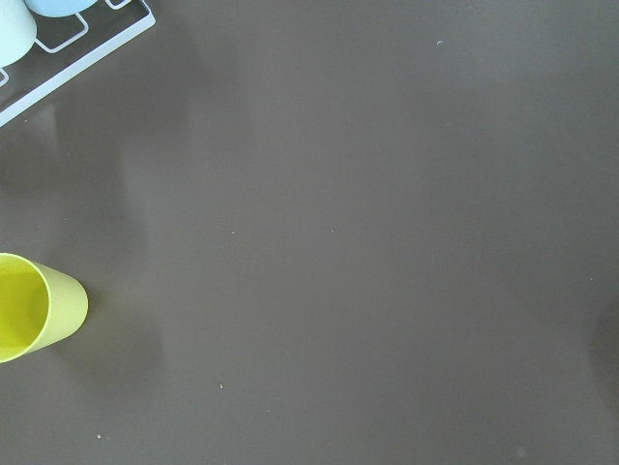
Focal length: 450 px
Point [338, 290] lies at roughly 399 mm from the camera.
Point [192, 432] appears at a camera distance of 378 mm.
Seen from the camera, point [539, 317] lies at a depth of 401 mm.
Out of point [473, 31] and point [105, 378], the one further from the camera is point [473, 31].
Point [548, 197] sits 418 mm from the camera.
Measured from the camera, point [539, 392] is 391 mm away.
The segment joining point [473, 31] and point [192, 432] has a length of 452 mm.
